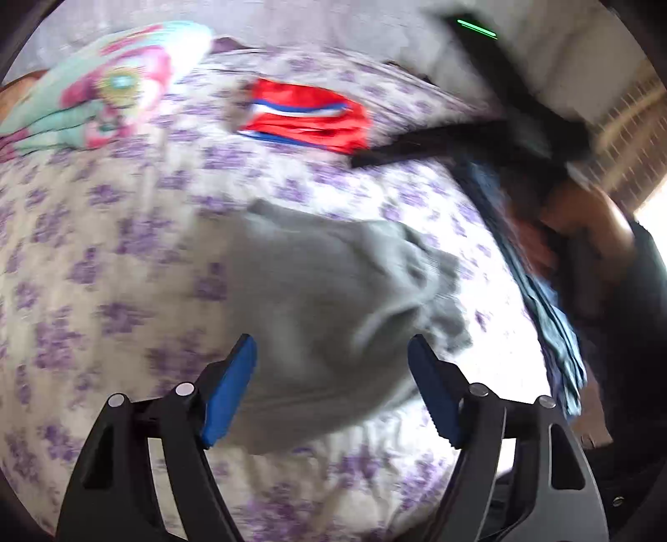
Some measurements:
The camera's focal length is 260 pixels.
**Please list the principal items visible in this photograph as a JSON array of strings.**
["floral bedsheet", "grey garment", "folded red cloth", "multicoloured bundled fabric", "blue denim fabric", "gripper with blue-tipped fingers", "black handheld device", "person's hand"]

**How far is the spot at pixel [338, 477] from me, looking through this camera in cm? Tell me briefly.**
Depth: 18.1 centimetres.

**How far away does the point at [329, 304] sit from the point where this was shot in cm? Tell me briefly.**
Depth: 19.0 centimetres.

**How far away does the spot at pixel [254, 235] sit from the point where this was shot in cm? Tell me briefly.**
Roughly 22.1 centimetres.

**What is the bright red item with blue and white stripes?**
A folded piece of fabric

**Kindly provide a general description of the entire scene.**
The photograph looks down on a surface covered with a patterned sheet, on which several pieces of fabric are lying. Two gripper fingers appear in the foreground, and a person in a dark sleeve holds a blurred black device on the right. A plain grey garment rests near the centre of the scene.

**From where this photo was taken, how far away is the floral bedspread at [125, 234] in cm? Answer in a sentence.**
I'd say 21.3 centimetres.

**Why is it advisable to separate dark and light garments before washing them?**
Dyes from dark garments may run and discolour the lighter ones.

